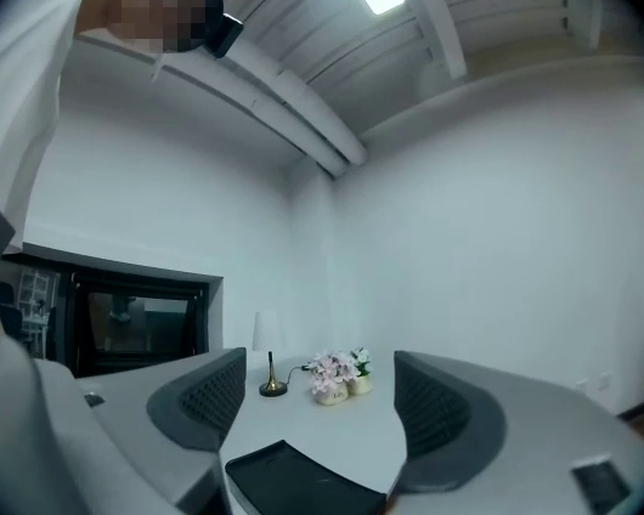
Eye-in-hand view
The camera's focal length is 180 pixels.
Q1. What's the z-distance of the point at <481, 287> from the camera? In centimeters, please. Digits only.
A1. 85.4

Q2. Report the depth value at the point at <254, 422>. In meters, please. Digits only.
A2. 0.447

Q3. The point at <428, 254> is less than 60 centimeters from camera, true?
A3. No.

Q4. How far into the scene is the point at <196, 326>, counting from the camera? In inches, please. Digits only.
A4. 42.2

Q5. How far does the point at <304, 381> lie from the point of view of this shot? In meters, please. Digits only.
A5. 0.828

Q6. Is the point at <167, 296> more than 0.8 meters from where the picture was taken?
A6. Yes.

